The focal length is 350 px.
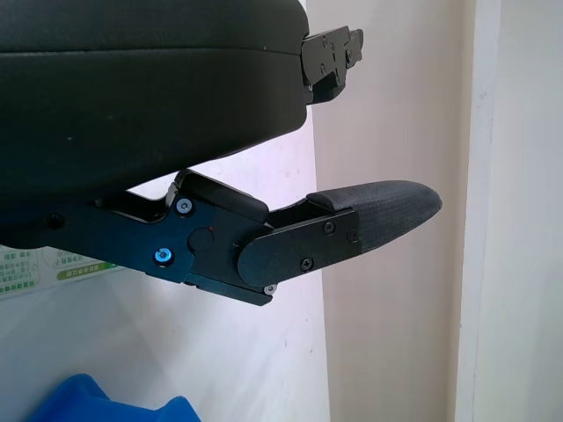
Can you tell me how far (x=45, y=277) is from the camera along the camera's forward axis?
14.4 centimetres
